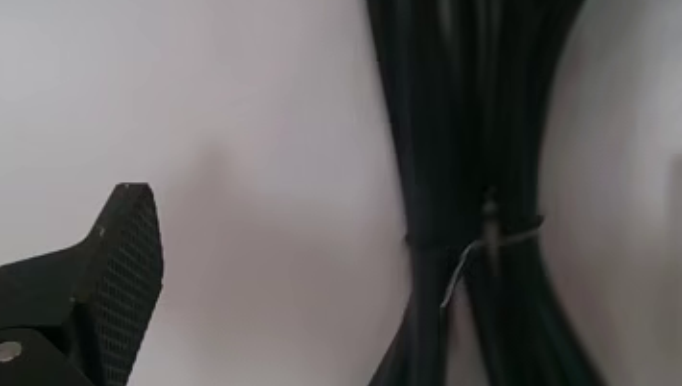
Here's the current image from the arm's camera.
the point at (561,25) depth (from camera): 15.6cm
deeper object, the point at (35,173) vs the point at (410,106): the point at (35,173)
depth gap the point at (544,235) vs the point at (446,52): 2.4cm
